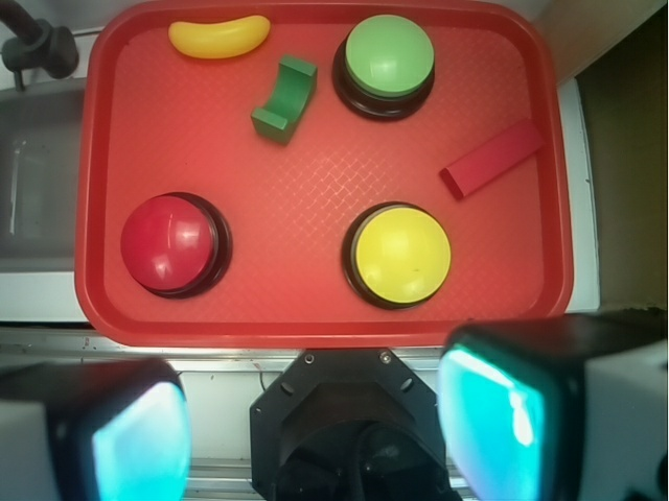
The camera is separated from pixel column 271, row 364 by 28.1 cm.
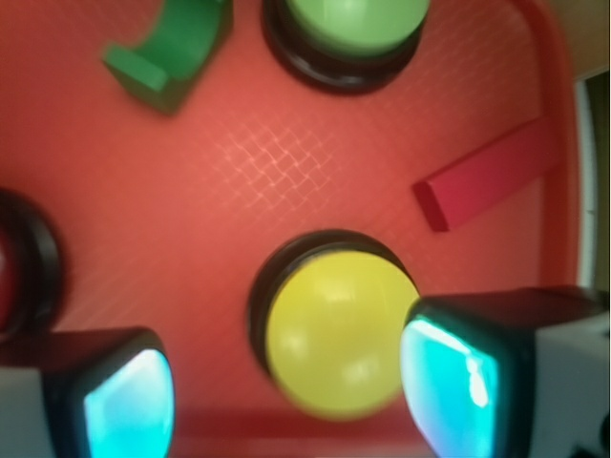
The camera is separated from pixel column 553, row 93 by 17.7 cm.
